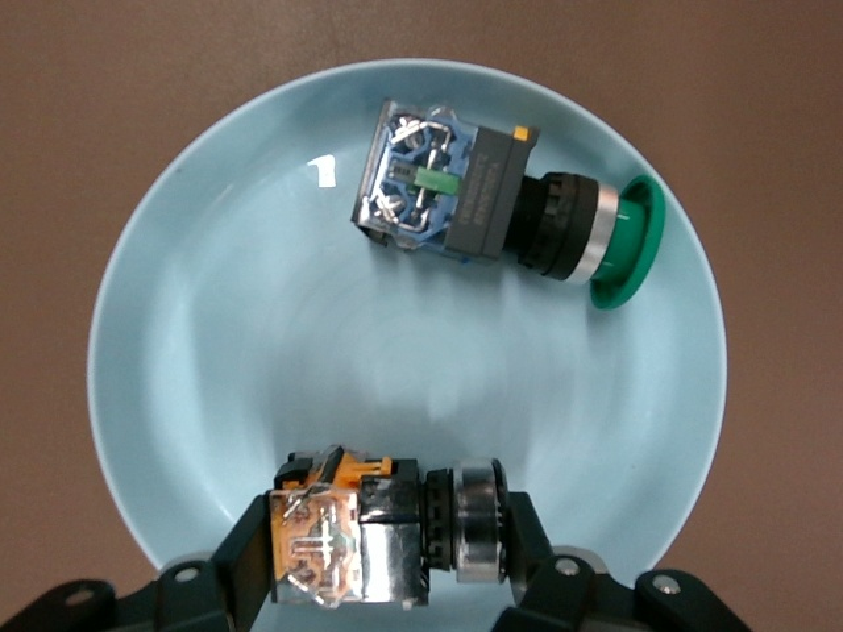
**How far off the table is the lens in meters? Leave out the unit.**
0.164

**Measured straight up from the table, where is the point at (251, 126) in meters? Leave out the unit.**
0.016

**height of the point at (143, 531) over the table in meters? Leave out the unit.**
0.021

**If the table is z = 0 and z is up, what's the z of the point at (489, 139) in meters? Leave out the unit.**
0.031

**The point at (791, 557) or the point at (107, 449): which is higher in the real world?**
point at (107, 449)

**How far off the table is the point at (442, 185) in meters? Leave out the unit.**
0.030

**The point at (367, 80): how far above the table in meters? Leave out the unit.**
0.018

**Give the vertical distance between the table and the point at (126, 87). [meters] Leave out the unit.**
0.000

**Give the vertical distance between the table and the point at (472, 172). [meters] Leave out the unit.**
0.031

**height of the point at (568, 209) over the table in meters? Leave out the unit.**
0.029

